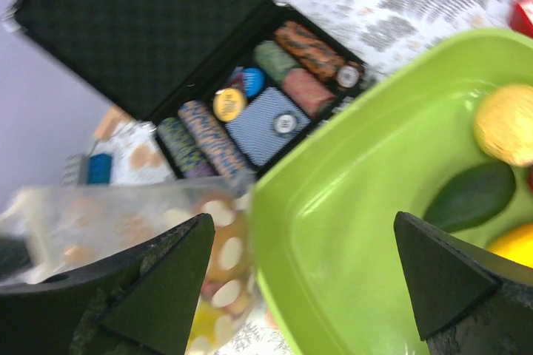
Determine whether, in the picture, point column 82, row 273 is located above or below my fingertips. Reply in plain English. Point column 82, row 273 appears below the fingertips in the picture.
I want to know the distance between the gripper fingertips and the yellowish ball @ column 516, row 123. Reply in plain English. About 10.1 in from the yellowish ball @ column 516, row 123.
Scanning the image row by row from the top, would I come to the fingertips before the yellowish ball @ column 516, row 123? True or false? False.
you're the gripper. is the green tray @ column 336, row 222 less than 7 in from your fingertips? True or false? false
